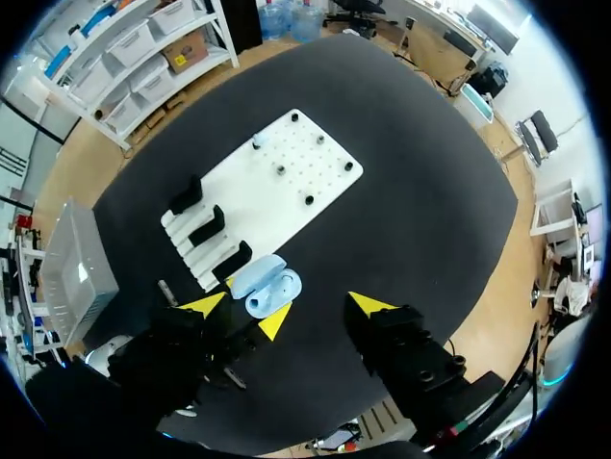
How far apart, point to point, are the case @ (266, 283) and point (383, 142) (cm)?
29.4
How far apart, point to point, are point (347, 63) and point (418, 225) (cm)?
37.7
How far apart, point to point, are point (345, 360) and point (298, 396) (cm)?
10.1
